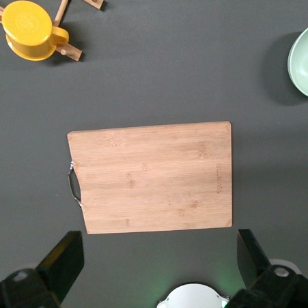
The cutting board seen at <151, 177> lies roughly 396 millimetres from the fingertips.
